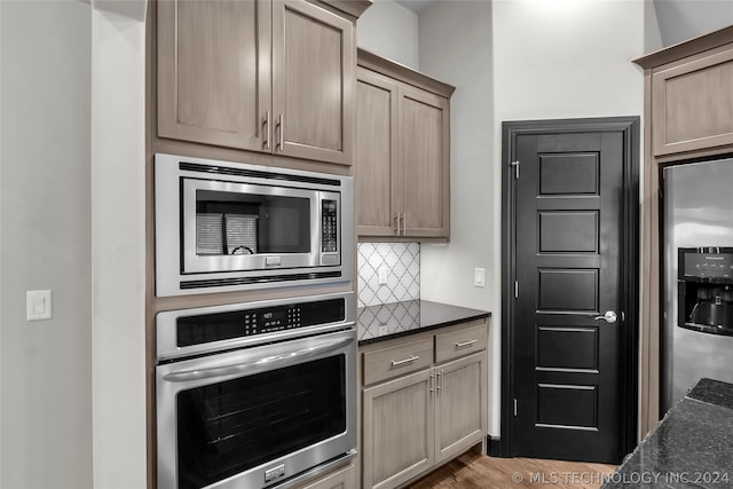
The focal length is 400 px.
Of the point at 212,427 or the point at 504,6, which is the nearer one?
the point at 212,427

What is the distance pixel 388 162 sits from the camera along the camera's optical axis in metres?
2.52

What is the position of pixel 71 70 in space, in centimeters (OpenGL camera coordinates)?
(-116, 69, -158)

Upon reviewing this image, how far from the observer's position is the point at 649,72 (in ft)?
7.11

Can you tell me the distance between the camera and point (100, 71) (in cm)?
126

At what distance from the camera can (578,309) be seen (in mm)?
2576

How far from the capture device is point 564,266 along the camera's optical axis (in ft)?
8.47

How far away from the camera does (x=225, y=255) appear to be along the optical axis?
59.2 inches

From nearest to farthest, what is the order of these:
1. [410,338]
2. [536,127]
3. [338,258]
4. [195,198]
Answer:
1. [195,198]
2. [338,258]
3. [410,338]
4. [536,127]

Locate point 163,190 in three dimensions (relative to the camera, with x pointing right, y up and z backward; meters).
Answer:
(-0.70, 0.18, -1.37)

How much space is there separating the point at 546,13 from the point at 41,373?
3.35m

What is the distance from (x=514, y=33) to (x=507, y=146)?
76 cm

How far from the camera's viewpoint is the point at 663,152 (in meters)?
2.11

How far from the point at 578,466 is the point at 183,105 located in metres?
2.96

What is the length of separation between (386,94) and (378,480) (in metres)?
2.20

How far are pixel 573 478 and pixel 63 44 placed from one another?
337 cm

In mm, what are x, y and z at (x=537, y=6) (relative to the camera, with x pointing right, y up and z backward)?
(1133, 1576, -2650)

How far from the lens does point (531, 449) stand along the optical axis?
2.64 meters

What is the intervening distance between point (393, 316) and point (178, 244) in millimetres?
1476

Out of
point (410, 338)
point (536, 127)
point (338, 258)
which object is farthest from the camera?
point (536, 127)

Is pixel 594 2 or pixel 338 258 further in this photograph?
pixel 594 2

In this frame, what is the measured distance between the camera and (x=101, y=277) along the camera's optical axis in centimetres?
129

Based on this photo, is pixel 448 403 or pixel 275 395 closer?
pixel 275 395
